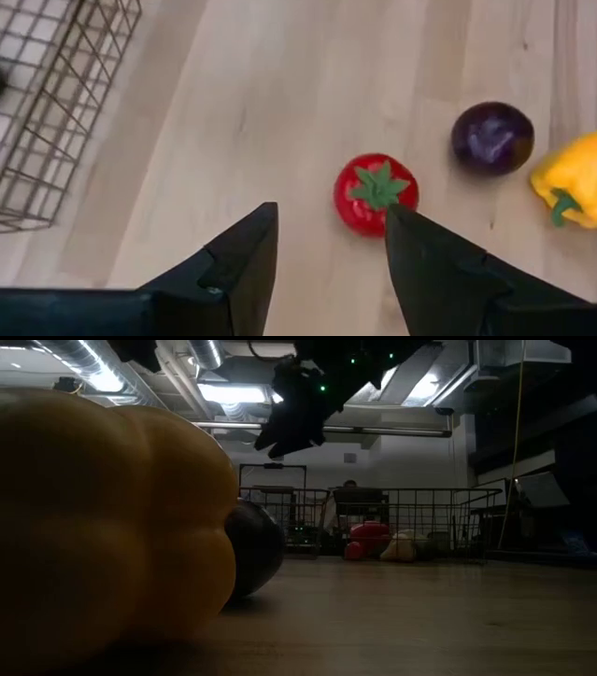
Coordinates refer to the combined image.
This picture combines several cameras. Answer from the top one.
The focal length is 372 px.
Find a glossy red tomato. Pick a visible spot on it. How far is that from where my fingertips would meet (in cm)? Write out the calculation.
Where the fingertips would meet: at (324, 223), depth ≈ 11.0 cm
Glossy red tomato: at (376, 192), depth ≈ 28.0 cm
Ahead = object depth - fingertip depth = 28.0 - 11.0 = 17.0 cm
Right of the fingertips ≈ 5.5 cm
Down from the fingertips ≈ 0.6 cm
Distance = sqrt(ahead^2 + right^2 + down^2) = sqrt(17.0^2 + 5.5^2 + 0.6^2) = 17.9 cm
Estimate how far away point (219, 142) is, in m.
0.351
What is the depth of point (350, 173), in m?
0.297
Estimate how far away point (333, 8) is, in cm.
39.9
